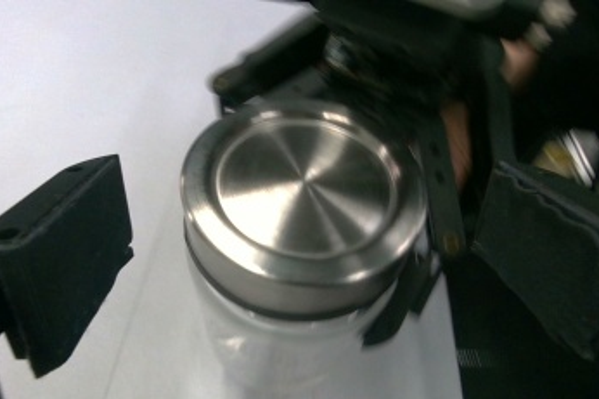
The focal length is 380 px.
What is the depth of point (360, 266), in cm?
9.6
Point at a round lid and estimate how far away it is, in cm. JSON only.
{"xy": [302, 191], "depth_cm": 10.7}
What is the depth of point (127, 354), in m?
0.214
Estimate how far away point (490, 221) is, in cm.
8.3
